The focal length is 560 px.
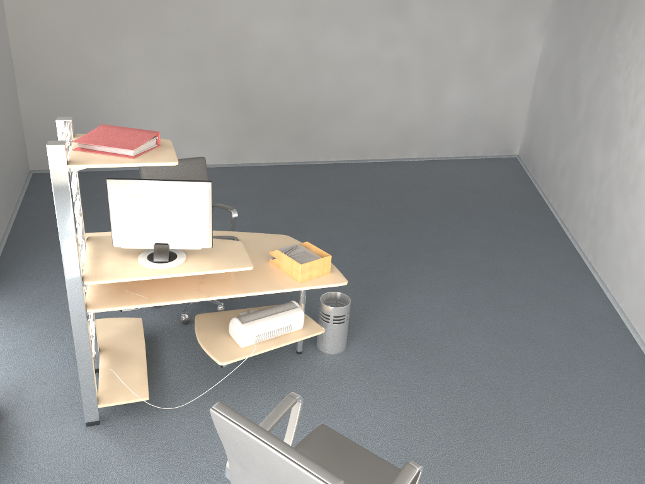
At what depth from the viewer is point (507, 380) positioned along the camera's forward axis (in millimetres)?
3657

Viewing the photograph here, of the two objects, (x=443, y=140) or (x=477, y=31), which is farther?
(x=443, y=140)

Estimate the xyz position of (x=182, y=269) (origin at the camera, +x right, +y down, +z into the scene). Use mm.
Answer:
(-721, 141, 2873)

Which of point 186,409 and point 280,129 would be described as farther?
point 280,129

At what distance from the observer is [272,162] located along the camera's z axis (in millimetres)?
7605

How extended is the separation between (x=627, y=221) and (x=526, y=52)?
4397 millimetres

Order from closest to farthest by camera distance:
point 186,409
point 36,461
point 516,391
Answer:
point 36,461 → point 186,409 → point 516,391

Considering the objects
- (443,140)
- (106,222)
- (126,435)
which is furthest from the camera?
(443,140)

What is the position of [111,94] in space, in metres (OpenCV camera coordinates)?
(-2.49, -1.74, 6.61)

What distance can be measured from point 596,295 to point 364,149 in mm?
4037

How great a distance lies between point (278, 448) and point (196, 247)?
61.6 inches

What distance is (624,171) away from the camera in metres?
4.84

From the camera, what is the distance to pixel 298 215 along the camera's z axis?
6.01m

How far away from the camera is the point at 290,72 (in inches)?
283

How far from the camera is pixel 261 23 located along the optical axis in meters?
6.82

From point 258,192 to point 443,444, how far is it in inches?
163

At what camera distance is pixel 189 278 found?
3116 millimetres

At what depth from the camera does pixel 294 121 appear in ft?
24.5

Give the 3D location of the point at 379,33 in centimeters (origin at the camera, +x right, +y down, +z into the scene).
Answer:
(75, -274, 734)

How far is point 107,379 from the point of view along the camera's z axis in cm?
320

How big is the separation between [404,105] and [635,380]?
16.8 ft

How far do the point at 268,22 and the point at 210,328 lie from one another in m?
4.66

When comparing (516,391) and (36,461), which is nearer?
(36,461)
